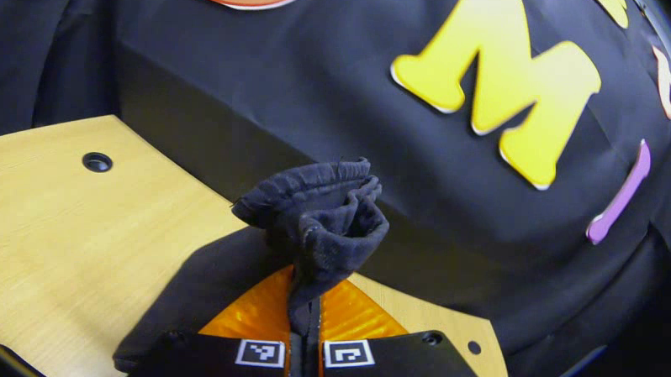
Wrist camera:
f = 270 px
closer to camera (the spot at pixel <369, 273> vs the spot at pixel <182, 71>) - the spot at pixel <182, 71>
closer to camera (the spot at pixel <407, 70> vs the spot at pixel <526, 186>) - the spot at pixel <407, 70>
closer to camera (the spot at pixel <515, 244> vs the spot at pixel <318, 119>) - the spot at pixel <318, 119>
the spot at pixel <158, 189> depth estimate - 36.4 cm
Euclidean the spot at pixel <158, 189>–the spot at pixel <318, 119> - 28.3 cm
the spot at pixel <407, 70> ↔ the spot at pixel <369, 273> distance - 40.9 cm
